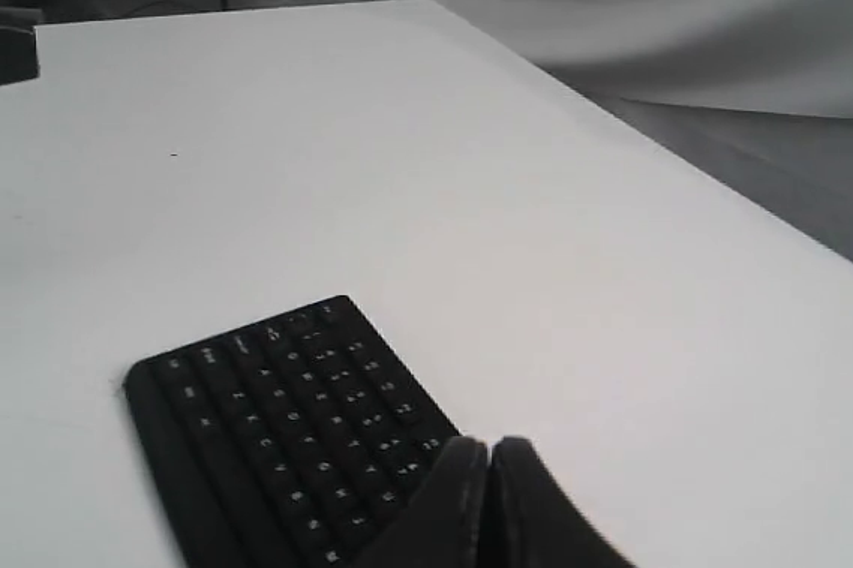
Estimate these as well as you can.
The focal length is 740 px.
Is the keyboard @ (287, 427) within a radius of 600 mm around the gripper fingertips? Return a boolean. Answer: true
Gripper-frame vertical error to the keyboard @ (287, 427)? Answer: 118 mm down
